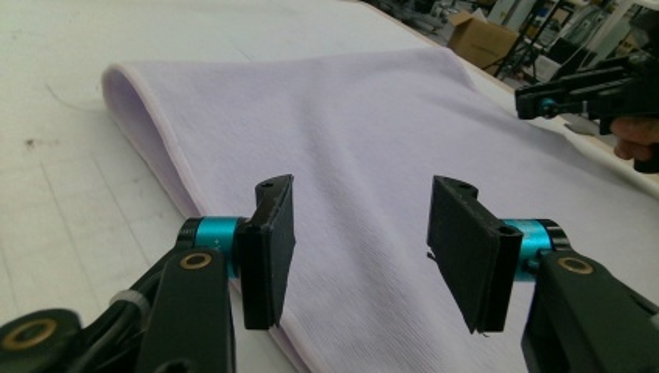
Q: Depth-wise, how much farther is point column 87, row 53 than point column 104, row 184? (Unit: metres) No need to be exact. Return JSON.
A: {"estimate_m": 0.07}
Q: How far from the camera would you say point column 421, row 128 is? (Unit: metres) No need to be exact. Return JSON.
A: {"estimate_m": 0.29}
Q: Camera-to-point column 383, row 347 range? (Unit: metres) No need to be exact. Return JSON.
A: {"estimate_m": 0.14}
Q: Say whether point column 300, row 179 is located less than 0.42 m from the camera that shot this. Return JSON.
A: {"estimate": true}
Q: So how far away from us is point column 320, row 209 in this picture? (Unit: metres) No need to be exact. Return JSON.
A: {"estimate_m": 0.18}
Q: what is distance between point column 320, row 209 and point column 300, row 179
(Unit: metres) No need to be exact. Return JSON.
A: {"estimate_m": 0.02}
